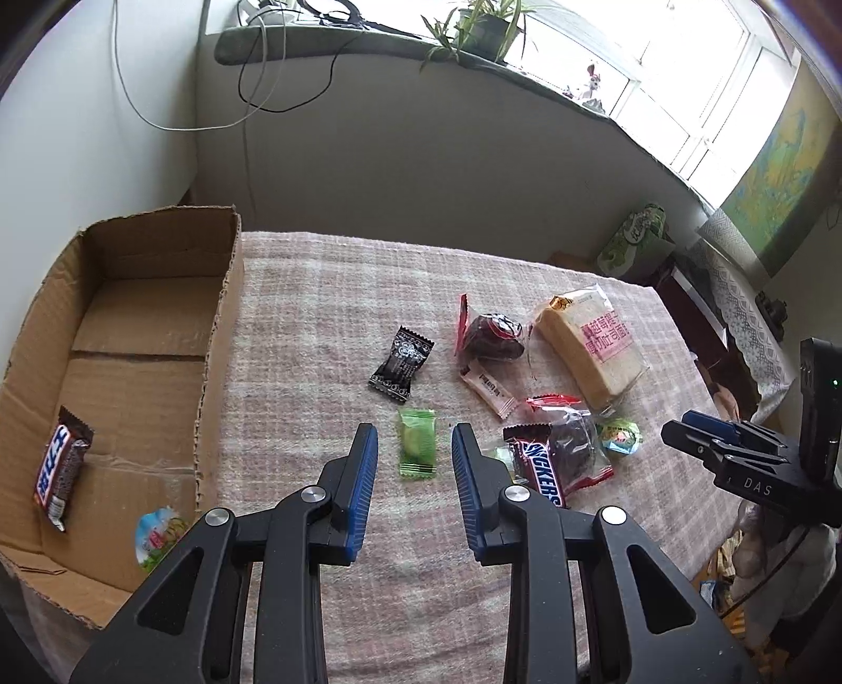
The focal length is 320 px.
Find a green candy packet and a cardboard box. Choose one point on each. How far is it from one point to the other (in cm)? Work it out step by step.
Green candy packet: at (416, 426), depth ≈ 20.5 cm
Cardboard box: at (144, 369), depth ≈ 16.6 cm
Offset in the image plane ≈ 19.0 cm
Depth offset = 20.5 − 16.6 = 3.9 cm
Distance = √(offset in the image plane² + depth offset²) = √(19.0² + 3.9²) = 19.4 cm
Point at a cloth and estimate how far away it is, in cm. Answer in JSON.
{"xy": [416, 611], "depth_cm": 13.8}
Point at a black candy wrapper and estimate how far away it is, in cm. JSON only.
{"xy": [410, 350], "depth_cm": 23.1}
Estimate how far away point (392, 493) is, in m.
0.18
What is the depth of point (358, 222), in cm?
67.9
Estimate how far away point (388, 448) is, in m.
0.20
